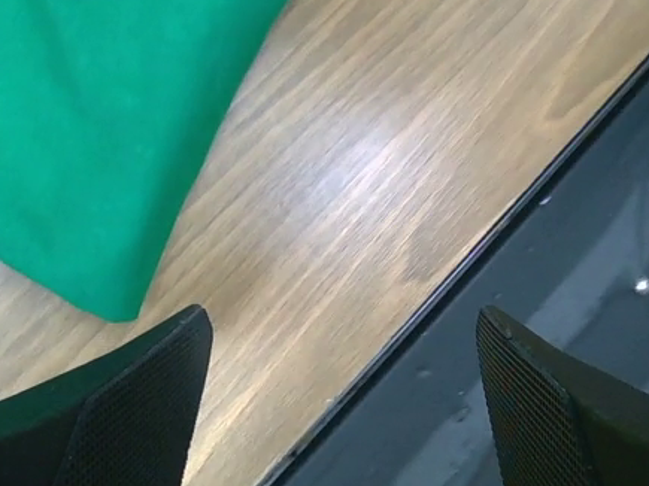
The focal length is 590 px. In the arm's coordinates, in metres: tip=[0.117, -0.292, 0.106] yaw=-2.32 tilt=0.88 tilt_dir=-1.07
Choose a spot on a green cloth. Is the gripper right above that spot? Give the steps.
Green cloth: at (78, 27)
Going straight down, the gripper lands at: (265, 282)
Error right in the image ≈ -0.066 m
Error up in the image ≈ 0.092 m
Image right, in the arm's axes = (cos(yaw), sin(yaw)) = (cos(-2.32), sin(-2.32)) = (-0.681, -0.732)
Image up, in the arm's axes = (-sin(yaw), cos(yaw)) = (0.732, -0.681)
Move = error right * image right + error up * image up = -0.066 * (-0.681, -0.732) + 0.092 * (0.732, -0.681) = (0.112, -0.014) m
Goal = tip + move = (0.117, -0.292) + (0.112, -0.014) = (0.229, -0.306) m
Length of the move = sqrt(0.112^2 + (-0.014)^2) = 0.113 m
Lined up (within 0.02 m)? 0.113 >= 0.02, so no
